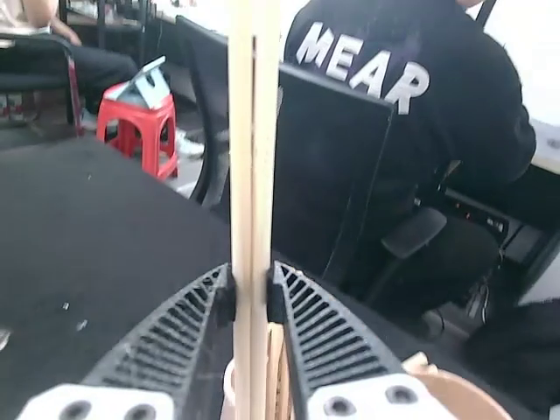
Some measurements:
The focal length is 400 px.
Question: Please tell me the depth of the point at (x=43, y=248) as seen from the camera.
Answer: 44.2 cm

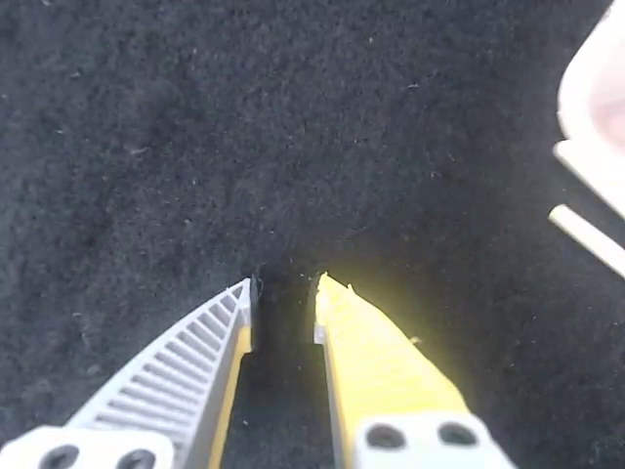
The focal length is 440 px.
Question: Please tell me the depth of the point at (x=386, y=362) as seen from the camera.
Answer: 9.0 cm

